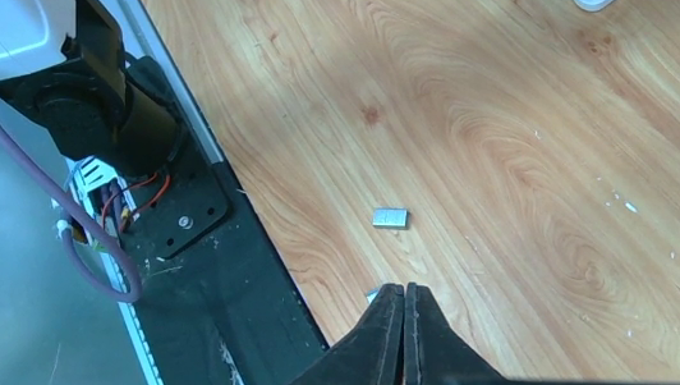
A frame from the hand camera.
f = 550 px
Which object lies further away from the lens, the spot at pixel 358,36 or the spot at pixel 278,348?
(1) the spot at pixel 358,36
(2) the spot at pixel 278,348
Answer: (1) the spot at pixel 358,36
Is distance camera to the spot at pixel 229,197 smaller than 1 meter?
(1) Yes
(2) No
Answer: (1) Yes
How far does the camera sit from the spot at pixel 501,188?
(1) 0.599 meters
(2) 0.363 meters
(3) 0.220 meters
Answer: (2) 0.363 meters
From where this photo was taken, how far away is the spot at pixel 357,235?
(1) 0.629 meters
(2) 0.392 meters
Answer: (2) 0.392 meters
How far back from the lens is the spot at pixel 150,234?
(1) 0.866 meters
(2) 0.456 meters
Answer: (2) 0.456 meters
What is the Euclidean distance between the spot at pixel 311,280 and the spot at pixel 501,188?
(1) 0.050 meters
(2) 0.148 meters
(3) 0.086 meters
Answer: (2) 0.148 meters
